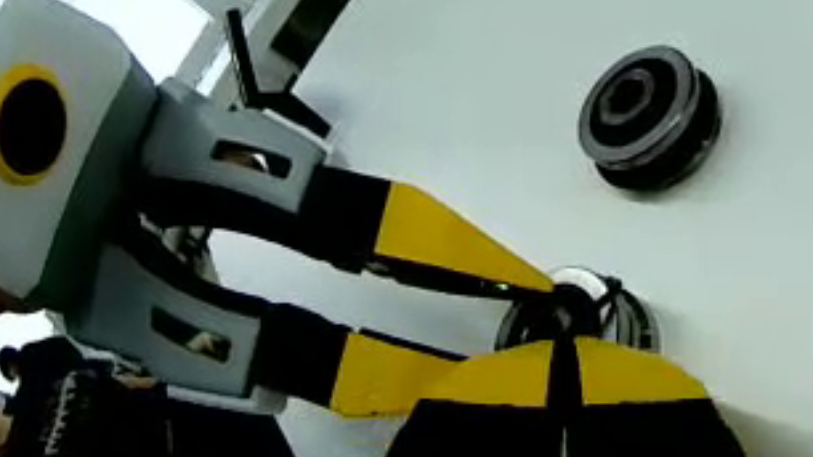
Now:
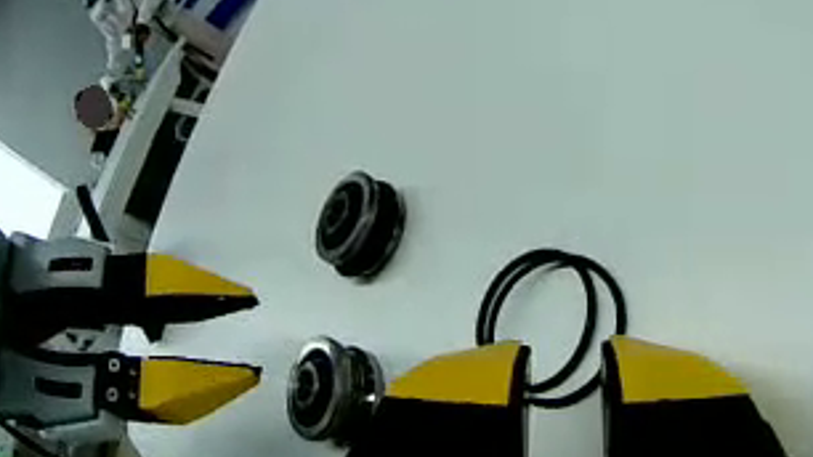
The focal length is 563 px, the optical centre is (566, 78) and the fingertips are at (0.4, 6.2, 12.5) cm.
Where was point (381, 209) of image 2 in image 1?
[699, 108]
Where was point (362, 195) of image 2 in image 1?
[676, 83]
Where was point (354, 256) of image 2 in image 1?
[647, 163]
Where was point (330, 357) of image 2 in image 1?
[594, 298]
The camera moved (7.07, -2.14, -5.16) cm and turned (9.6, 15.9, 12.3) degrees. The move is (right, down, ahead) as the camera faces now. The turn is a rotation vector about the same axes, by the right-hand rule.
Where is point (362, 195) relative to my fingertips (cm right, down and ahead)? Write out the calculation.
Match in image 1: (676, 83)
Lens distortion: too large to triangulate
Depth ≈ 21.4 cm
Right of the camera ≈ -8.2 cm
Down from the camera ≈ 4.7 cm
From the fingertips = (right, down, depth) − fingertips = (-8.2, 4.7, 21.4) − (0.4, 6.2, 12.5) = (-8.6, -1.5, 8.9) cm
If I closed now, would that point be between the fingertips? no
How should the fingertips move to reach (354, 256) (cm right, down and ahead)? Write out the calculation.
Match in image 1: (647, 163)
Lens distortion: too large to triangulate
Depth ≈ 20.2 cm
Right of the camera ≈ -8.3 cm
Down from the camera ≈ 7.0 cm
From the fingertips = (right, down, depth) − fingertips = (-8.3, 7.0, 20.2) − (0.4, 6.2, 12.5) = (-8.7, 0.8, 7.7) cm
If I closed now, would that point be between the fingertips? no
